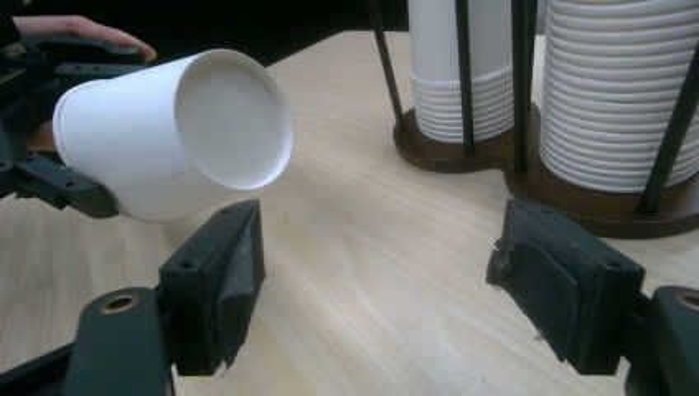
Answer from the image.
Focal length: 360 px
Q1. The point at <20, 228> or the point at <597, 264>: which one is farther away from the camera?
A1. The point at <20, 228>

Q2. Along the viewing direction, how far away is the point at <678, 20>, in inches?
A2. About 5.1 in

Q3. Judging by depth only, is the point at <131, 200> nearer to the viewer than the point at <510, 322>? (Y/N)
A3. N

Q4. Say the depth of the point at <434, 33>. Give it in inches.
A4. About 8.4 in

Q5. Let me know the depth of the point at <109, 122>. Give it in inches.
A5. About 6.9 in

Q6. Measure how far the point at <510, 322> and the point at <109, 122> are from each other. Give it in inches.
A6. About 8.3 in

Q7. What is the distance between the point at <678, 20> and the point at <434, 33>, measured point to point, in inches?
A7. About 4.5 in

